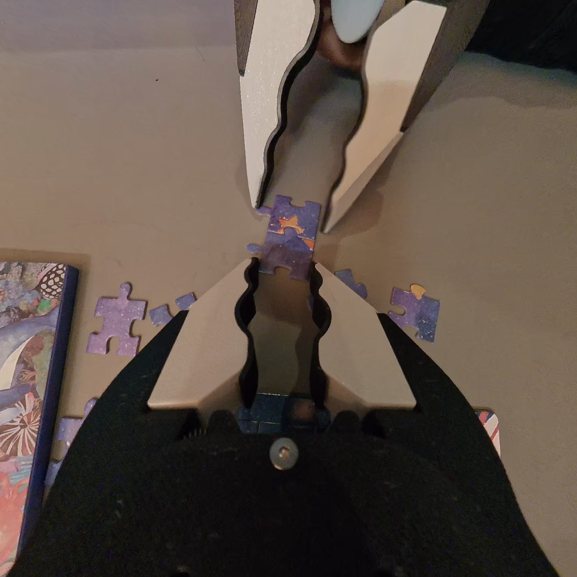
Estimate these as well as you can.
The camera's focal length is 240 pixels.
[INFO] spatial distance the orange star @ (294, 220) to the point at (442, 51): 10.0 cm
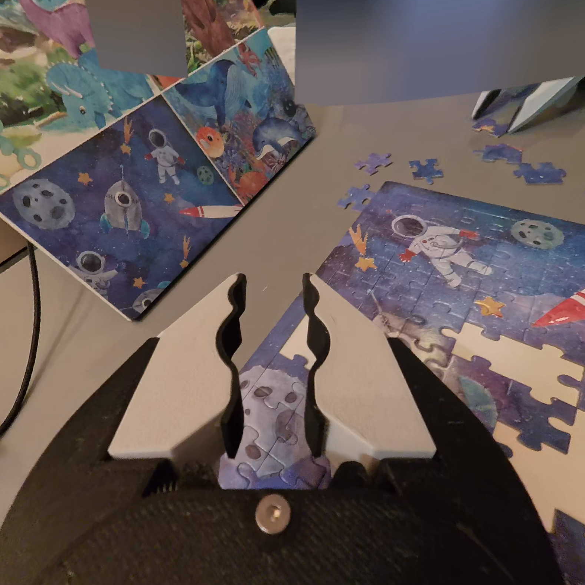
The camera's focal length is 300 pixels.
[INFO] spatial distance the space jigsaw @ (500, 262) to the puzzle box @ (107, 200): 29.0 cm
